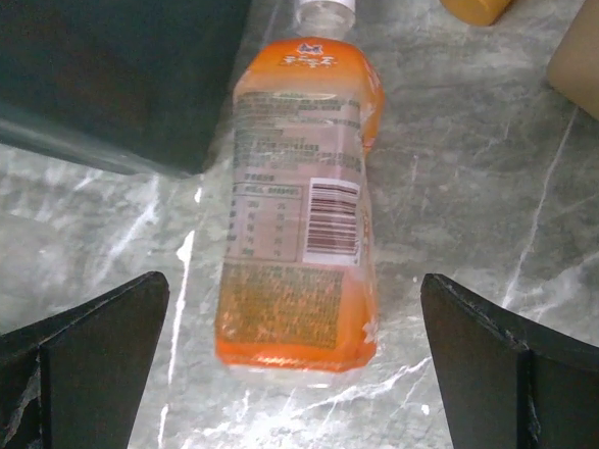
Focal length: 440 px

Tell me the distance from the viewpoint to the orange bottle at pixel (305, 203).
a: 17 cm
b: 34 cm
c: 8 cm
a
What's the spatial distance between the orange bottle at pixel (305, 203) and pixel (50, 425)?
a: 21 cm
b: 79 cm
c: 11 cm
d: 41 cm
c
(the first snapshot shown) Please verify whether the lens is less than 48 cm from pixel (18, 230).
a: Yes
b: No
a
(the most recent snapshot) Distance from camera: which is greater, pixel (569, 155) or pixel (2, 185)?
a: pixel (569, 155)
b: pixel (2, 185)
b
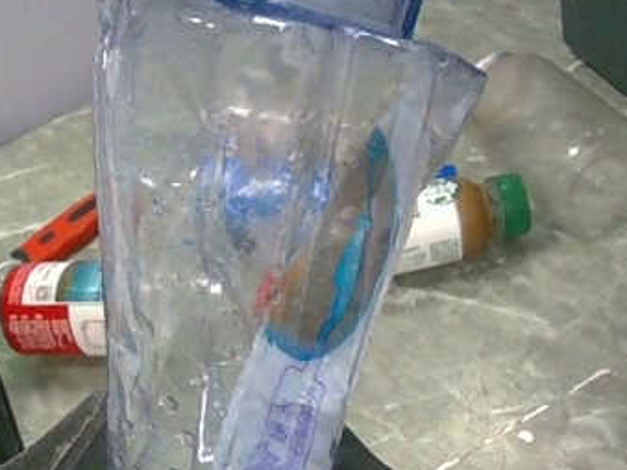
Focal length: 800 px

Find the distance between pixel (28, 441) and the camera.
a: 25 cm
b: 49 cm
b
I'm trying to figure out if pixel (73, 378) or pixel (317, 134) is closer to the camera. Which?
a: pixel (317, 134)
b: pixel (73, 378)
a
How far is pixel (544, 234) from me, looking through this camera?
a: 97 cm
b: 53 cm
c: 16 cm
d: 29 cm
b
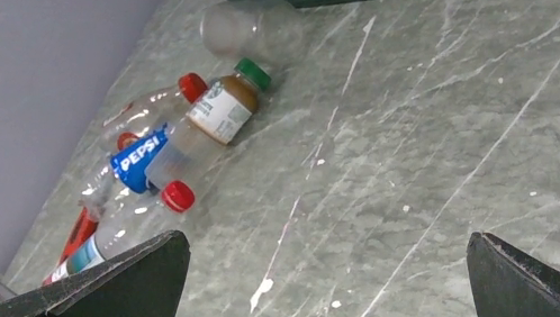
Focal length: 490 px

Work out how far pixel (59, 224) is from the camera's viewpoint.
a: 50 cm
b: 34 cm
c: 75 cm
c
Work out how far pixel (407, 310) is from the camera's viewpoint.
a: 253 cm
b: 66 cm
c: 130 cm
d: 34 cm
d
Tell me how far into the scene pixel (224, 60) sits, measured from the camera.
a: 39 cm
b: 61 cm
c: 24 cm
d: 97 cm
b
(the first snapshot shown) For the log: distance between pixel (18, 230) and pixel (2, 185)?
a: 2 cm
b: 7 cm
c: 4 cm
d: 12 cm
b
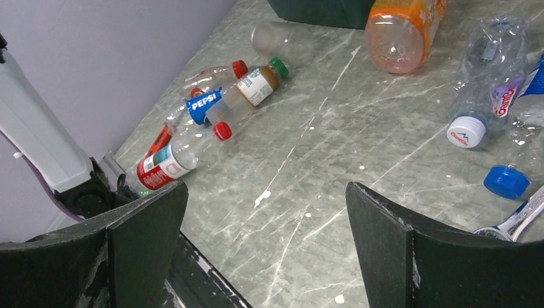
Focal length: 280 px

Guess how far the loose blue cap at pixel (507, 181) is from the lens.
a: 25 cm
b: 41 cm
a
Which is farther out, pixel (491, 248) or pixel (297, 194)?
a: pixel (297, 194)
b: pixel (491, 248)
a
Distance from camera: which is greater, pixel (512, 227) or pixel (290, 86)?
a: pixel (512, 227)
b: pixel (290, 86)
b
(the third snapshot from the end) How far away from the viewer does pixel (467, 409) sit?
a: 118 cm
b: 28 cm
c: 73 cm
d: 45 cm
d
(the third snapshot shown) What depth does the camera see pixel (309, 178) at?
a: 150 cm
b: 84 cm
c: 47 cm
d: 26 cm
c
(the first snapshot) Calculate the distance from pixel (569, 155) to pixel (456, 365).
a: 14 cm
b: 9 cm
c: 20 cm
c
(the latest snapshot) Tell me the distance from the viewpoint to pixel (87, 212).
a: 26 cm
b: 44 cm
b
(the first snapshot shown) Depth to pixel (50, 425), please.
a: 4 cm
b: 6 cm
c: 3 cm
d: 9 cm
d
